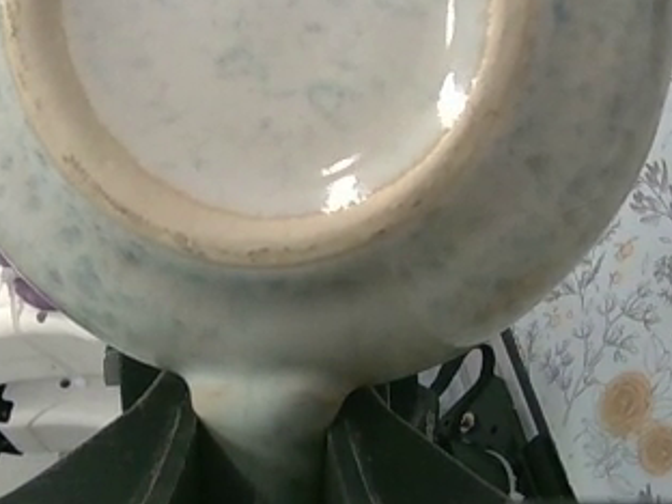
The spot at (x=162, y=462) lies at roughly 3.5 inches from the camera.
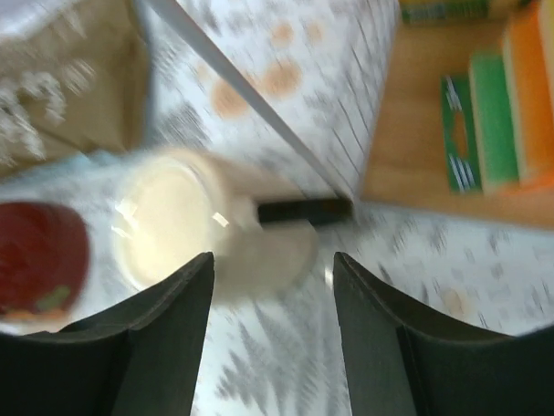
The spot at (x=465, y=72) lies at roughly 8.1 inches from the camera.
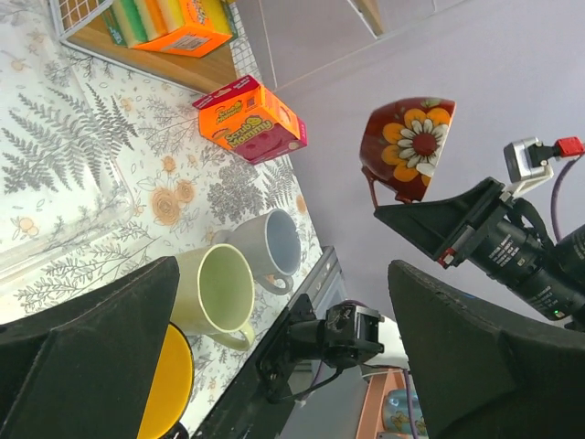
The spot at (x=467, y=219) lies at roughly 13.8 inches from the camera.
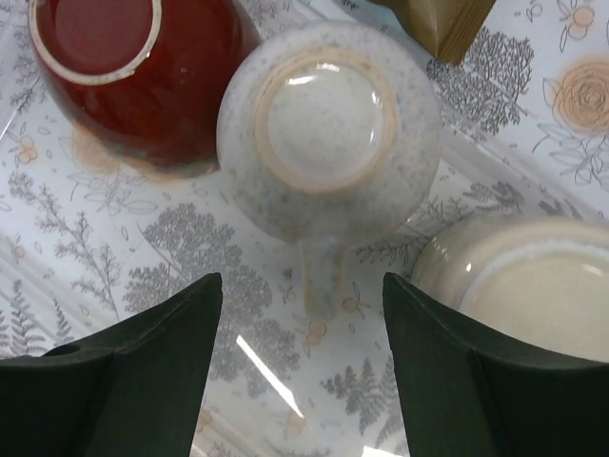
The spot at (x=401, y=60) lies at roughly 5.3 inches from the camera.
